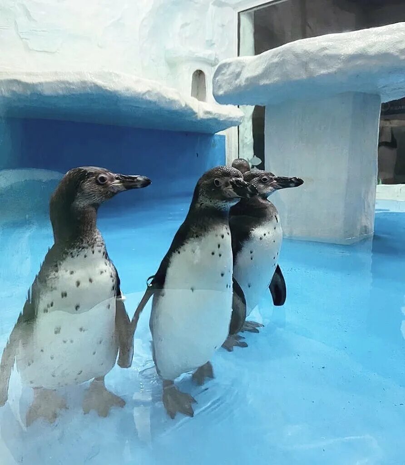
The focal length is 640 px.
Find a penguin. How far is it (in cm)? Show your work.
Location: (195, 287)
Edge pixels: (171, 418), (221, 166)
Size in the image = sqrt((221 - 171)^2 + (418 - 166)^2) = 257 px
True size ≈ 55.1 cm
Depth = focal length * true size / size in the image = 640 * 55.1 / 257 = 137.2 cm
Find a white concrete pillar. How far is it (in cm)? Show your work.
Location: (326, 165)
Edge pixels: (323, 99), (329, 241)
Size in the image = sqrt((329 - 323)^2 + (241 - 99)^2) = 142 px
True size ≈ 58.9 cm
Depth = focal length * true size / size in the image = 640 * 58.9 / 142 = 265.5 cm
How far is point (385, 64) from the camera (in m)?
2.40
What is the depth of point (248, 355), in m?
1.68
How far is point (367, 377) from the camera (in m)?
1.58
